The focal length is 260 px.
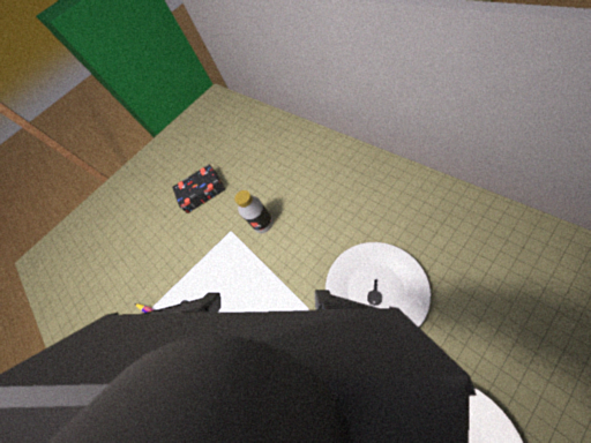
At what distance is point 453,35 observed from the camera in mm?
361

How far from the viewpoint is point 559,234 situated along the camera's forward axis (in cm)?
41.1

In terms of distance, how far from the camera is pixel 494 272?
1.342 feet

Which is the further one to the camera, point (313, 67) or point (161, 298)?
point (313, 67)

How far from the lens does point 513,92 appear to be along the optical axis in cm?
36.7

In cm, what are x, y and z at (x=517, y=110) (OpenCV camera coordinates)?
(32.0, -16.0, 38.0)

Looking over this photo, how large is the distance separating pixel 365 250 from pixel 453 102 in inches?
11.22

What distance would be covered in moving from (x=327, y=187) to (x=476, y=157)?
0.920ft

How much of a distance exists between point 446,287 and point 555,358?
5.71 inches

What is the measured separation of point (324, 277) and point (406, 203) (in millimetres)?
210

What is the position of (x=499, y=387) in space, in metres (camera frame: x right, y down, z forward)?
(0.267, 0.217, 0.346)

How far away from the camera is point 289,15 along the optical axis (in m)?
0.519

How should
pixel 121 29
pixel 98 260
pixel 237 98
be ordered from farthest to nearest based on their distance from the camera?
pixel 121 29, pixel 237 98, pixel 98 260

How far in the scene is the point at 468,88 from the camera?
0.402 metres

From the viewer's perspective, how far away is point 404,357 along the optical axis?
71 millimetres

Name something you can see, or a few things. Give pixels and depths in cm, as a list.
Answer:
- bottle (254, 211): 49.1 cm
- key (374, 295): 43.2 cm
- plate (390, 275): 44.4 cm
- box (197, 188): 62.0 cm

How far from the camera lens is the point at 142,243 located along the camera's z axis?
2.068ft

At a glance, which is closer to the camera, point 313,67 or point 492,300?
point 492,300
